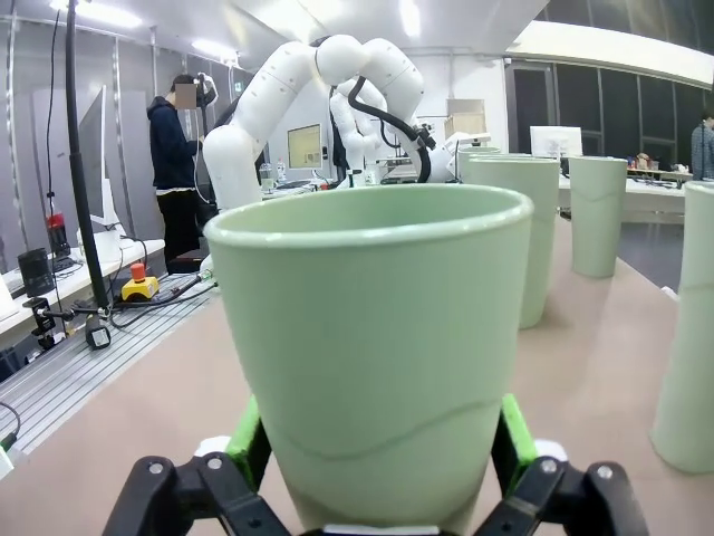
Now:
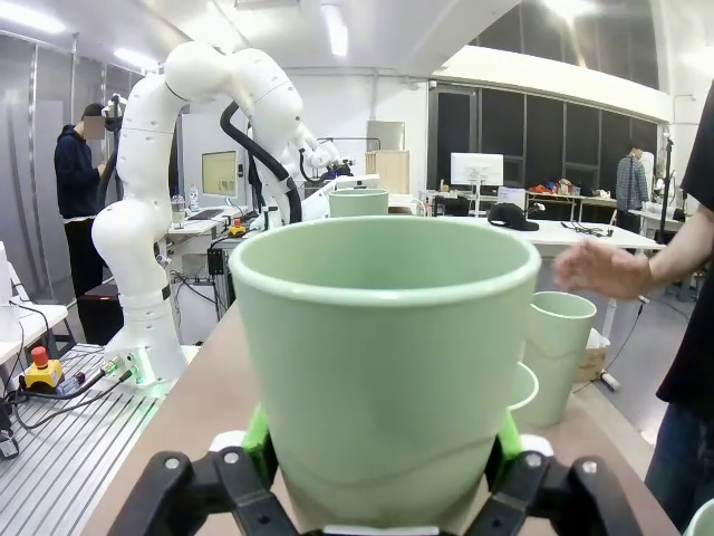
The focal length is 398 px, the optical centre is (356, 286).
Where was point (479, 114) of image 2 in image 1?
[555, 89]
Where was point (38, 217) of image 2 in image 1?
[128, 194]
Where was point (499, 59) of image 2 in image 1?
[569, 33]
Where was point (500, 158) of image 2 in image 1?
[578, 130]
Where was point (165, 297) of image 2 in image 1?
hidden
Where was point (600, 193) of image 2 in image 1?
[679, 168]
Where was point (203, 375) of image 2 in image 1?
hidden
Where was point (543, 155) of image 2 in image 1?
[621, 129]
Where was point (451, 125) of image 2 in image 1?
[528, 101]
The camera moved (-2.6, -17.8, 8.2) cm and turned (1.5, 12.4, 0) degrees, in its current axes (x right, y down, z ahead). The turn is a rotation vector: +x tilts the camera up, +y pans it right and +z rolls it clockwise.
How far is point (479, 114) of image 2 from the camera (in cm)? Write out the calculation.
Match in image 1: (555, 89)
Lens distortion: too large to triangulate
Depth by eye ≈ 498.2 cm
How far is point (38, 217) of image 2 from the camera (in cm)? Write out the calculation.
Match in image 1: (128, 194)
Lens distortion: too large to triangulate
Depth by eye ≈ 279.8 cm
